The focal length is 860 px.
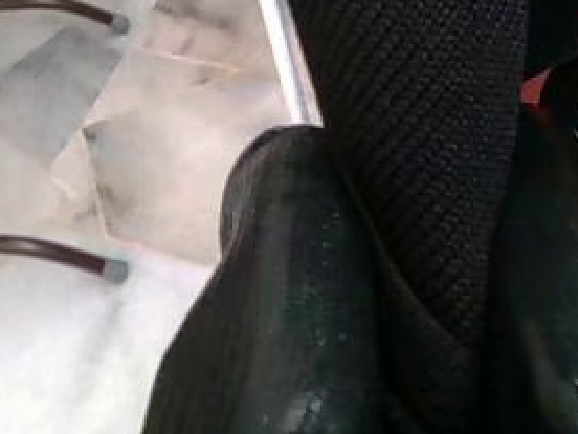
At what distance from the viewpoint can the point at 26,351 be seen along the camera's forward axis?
965mm

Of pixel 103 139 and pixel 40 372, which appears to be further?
pixel 103 139

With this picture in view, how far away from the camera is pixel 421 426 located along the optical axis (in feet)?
0.221

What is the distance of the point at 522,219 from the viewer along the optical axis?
67mm

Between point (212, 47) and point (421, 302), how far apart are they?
114.2 cm

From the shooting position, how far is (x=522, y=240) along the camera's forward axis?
65mm

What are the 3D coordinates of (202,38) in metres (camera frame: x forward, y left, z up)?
(1.191, 0.124, 0.255)

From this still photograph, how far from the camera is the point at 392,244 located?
0.068 metres

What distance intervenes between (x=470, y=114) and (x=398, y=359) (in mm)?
20

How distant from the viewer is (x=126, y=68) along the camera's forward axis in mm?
1189

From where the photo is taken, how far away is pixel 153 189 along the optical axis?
1044 mm

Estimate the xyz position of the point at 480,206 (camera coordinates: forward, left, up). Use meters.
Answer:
(0.067, -0.015, 0.001)

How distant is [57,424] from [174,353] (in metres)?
0.898

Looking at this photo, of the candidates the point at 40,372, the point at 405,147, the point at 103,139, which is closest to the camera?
the point at 405,147

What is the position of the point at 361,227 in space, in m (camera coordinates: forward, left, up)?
(0.069, -0.006, -0.001)

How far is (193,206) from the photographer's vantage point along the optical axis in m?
1.013

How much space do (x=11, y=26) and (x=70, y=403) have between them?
2.162 feet

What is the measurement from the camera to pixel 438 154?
0.066 meters

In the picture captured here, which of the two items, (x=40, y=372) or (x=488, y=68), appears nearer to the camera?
(x=488, y=68)

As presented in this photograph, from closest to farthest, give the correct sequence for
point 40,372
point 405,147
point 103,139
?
point 405,147, point 40,372, point 103,139

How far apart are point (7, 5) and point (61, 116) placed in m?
0.177

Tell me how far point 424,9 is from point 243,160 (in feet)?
0.092
